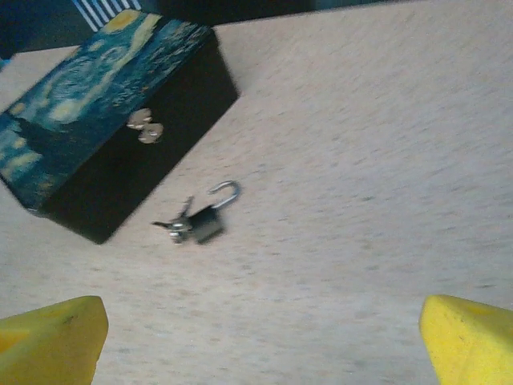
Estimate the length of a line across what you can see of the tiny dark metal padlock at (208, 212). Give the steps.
Physical size ≈ 7.7 cm
Opposite edges: (170, 236), (238, 194)
Size in pixels = √((238 − 170)² + (236 − 194)²) = 80 px
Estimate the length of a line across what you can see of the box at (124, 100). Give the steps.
Physical size ≈ 23.9 cm
Opposite edges: (25, 207), (195, 24)
Size in pixels = √((195 − 25)² + (207 − 24)²) = 250 px
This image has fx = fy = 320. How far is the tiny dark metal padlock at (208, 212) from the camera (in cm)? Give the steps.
Distance = focal length × physical size ÷ size in pixels = 320 × 7.7 ÷ 80 = 30.8 cm
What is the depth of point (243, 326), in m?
0.246
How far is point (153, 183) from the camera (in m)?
0.337
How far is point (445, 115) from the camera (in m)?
0.289
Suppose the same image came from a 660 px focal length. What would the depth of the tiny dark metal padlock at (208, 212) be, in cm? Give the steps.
Distance = focal length × physical size ÷ size in pixels = 660 × 7.7 ÷ 80 = 63.5 cm
